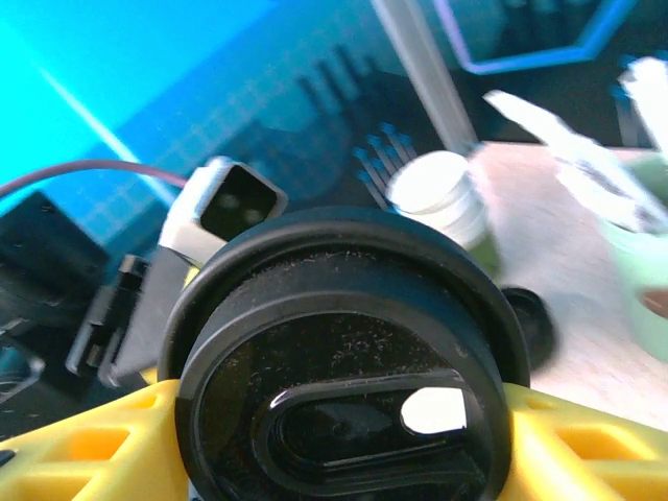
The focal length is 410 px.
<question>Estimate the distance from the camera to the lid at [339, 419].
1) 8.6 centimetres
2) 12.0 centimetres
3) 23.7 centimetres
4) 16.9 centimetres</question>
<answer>1</answer>
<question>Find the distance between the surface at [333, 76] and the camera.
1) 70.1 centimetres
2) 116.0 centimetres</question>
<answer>1</answer>
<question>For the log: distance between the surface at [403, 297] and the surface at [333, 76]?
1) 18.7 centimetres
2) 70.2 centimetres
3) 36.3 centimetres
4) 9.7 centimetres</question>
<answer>2</answer>
